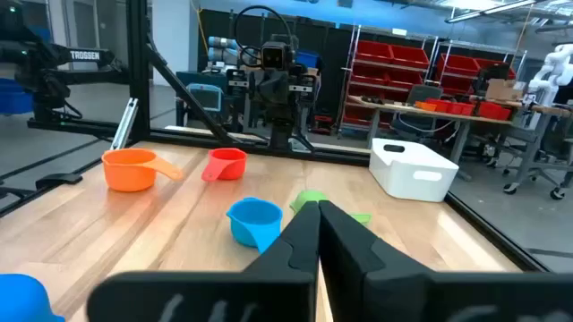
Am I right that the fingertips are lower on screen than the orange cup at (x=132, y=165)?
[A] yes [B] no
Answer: [A] yes
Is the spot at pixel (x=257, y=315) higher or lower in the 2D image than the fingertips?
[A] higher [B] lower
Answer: [B] lower
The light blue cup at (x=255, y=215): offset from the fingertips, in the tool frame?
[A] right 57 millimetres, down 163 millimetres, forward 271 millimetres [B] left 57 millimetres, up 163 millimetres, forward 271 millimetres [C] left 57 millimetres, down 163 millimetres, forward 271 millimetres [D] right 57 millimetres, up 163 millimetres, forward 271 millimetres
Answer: [C] left 57 millimetres, down 163 millimetres, forward 271 millimetres
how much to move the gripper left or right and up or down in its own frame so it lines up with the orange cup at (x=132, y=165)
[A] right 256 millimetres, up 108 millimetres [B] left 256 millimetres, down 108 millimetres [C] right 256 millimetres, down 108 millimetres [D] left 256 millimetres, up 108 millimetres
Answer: [B] left 256 millimetres, down 108 millimetres
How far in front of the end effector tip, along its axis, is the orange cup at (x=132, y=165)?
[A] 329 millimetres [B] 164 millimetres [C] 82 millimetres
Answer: [A] 329 millimetres
